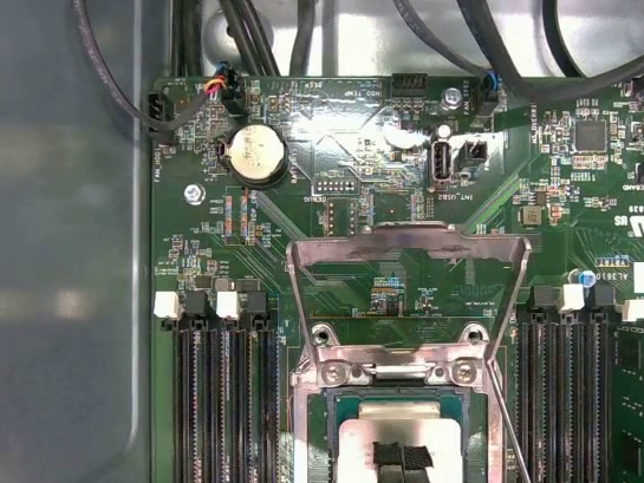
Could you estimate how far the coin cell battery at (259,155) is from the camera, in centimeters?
Around 17 cm.
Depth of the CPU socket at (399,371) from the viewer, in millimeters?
Around 165 mm.
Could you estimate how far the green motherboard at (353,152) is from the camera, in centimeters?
Around 17 cm.
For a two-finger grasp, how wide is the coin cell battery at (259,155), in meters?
Around 0.02 m.
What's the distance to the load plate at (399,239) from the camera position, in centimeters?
Around 17 cm.
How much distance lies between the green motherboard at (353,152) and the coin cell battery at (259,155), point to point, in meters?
Around 0.03 m.
